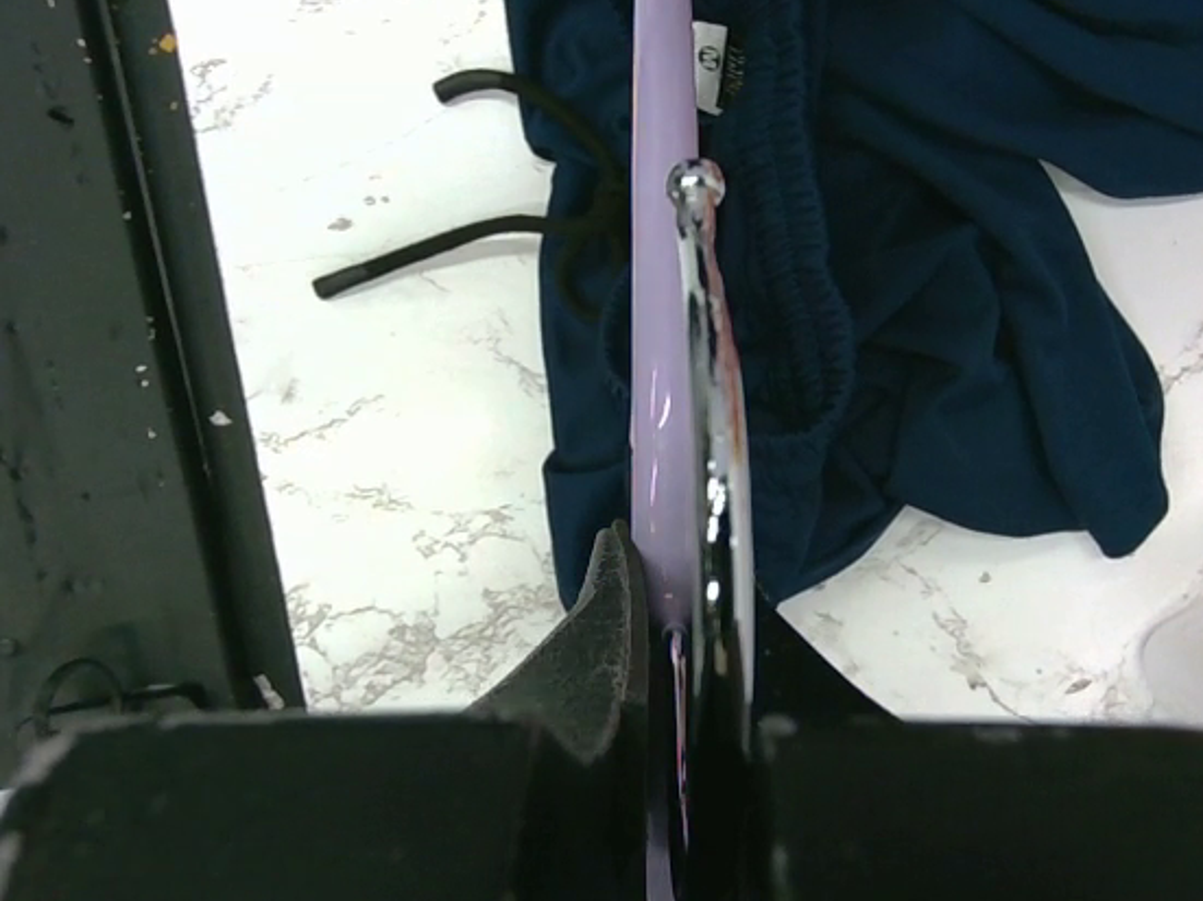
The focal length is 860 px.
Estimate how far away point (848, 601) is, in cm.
39.2
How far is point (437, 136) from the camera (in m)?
0.33
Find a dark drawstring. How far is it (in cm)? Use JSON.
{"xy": [603, 219], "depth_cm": 32.4}
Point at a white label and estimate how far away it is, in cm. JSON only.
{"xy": [710, 38], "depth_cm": 29.0}
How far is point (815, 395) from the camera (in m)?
0.29
